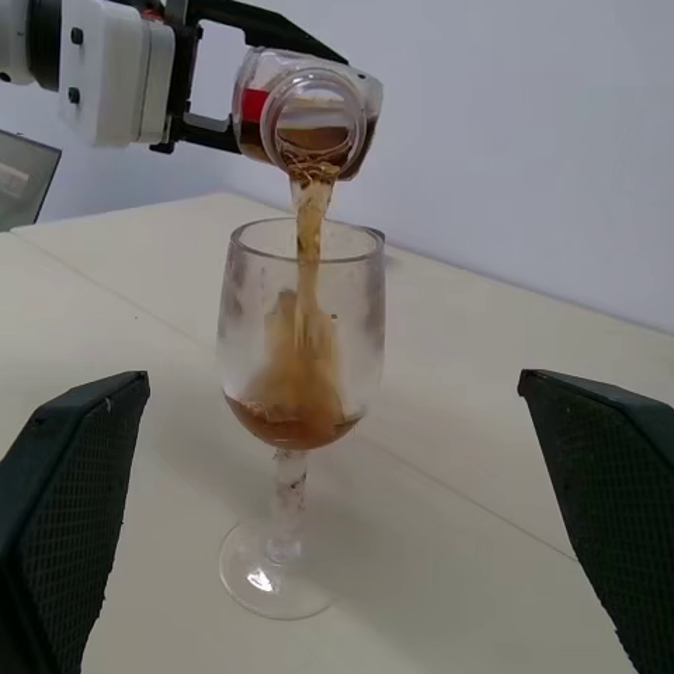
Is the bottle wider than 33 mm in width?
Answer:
Yes
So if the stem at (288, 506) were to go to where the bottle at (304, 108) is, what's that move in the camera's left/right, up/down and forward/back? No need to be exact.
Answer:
5 mm to the right, 151 mm up, 36 mm back
